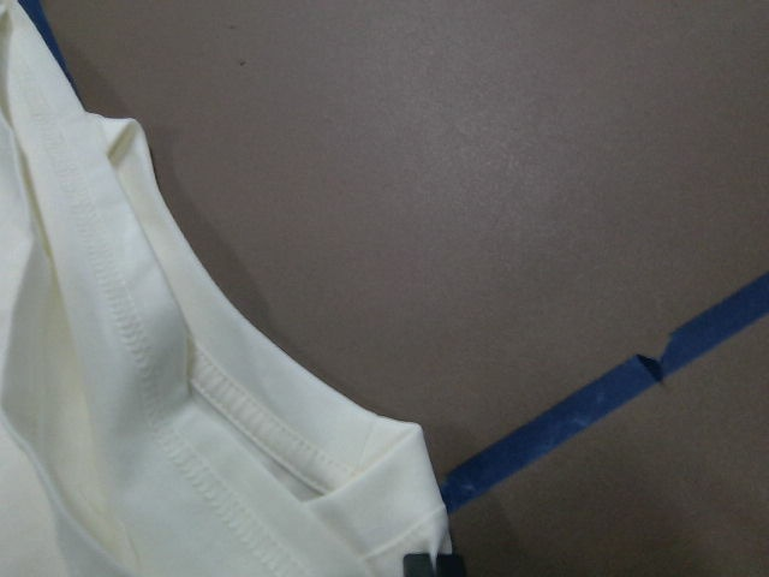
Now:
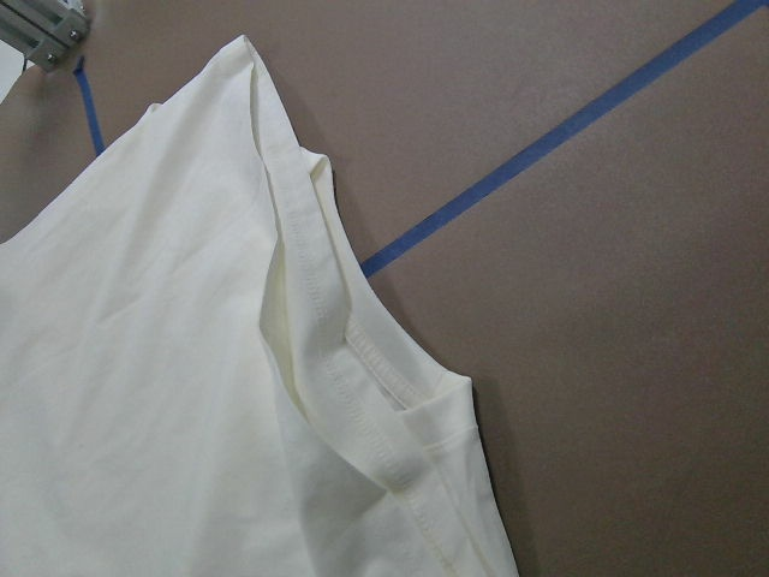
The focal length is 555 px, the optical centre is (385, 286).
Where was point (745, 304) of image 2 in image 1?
out of view
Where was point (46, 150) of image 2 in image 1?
out of view
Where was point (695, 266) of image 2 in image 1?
out of view
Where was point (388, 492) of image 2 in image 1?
out of view
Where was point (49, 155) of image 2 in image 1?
out of view
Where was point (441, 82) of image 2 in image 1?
out of view
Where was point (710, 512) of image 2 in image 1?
out of view
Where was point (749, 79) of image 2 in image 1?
out of view
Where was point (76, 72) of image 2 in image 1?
out of view
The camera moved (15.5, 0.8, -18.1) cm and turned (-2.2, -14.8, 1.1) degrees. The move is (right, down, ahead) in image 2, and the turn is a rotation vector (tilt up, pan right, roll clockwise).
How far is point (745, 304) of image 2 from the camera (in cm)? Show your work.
Match in image 1: out of view, so can't triangulate
Depth by eye: about 22.8 cm
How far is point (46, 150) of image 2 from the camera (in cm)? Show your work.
Match in image 1: out of view, so can't triangulate
Depth by eye: about 50.2 cm
